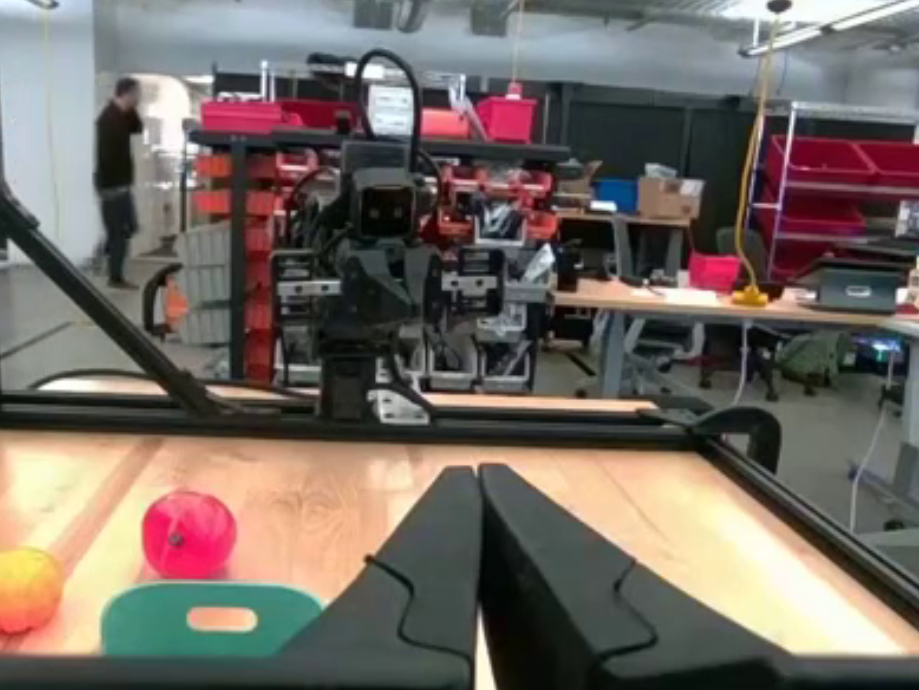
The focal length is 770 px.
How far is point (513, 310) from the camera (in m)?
2.258
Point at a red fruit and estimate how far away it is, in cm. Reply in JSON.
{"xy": [187, 523], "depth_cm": 47.6}
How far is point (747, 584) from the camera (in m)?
0.515
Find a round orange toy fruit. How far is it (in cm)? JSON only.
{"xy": [12, 587], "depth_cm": 41.8}
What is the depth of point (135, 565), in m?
0.499
